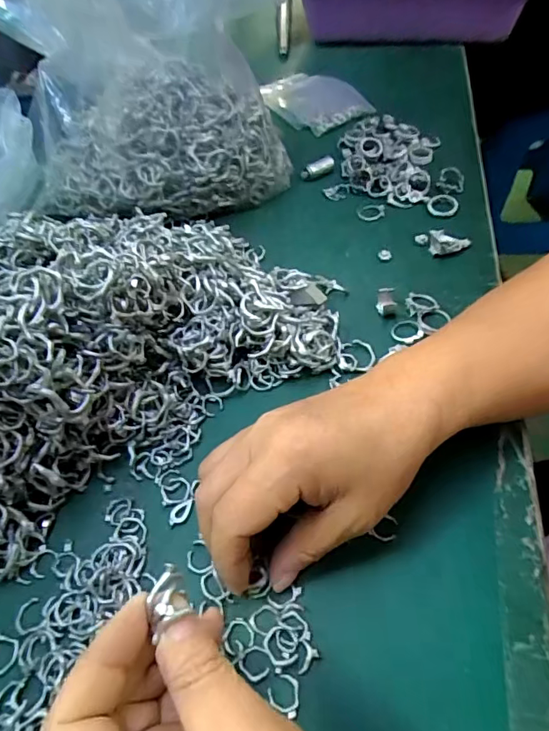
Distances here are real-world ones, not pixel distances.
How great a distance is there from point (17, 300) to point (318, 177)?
30.7cm

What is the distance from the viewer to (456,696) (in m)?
0.215

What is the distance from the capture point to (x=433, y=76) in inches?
24.12

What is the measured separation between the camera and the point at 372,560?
0.254m

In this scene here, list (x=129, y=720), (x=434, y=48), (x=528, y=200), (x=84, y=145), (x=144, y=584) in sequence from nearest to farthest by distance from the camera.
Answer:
(x=129, y=720), (x=144, y=584), (x=84, y=145), (x=434, y=48), (x=528, y=200)

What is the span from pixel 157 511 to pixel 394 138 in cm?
41.0

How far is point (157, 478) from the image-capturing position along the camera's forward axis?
291 millimetres

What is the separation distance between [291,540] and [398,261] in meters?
0.243

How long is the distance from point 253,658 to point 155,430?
0.134 meters

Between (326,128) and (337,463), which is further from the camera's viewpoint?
(326,128)

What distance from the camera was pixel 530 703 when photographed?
211 millimetres

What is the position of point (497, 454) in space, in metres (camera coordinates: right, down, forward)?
(0.126, 0.051, 0.282)

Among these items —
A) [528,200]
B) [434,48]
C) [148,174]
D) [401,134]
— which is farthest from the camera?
[528,200]

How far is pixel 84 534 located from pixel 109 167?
0.941 ft

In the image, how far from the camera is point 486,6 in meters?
0.539

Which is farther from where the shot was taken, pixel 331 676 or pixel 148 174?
pixel 148 174

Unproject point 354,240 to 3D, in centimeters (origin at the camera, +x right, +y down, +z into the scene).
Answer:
(6.6, -10.3, 41.1)

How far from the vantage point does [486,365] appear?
24.3cm

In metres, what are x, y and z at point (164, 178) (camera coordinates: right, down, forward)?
(-0.089, -0.152, 0.404)

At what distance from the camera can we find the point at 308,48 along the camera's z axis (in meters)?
0.639

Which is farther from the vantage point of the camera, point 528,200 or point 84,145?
point 528,200

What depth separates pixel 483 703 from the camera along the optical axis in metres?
0.213

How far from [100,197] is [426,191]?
278mm
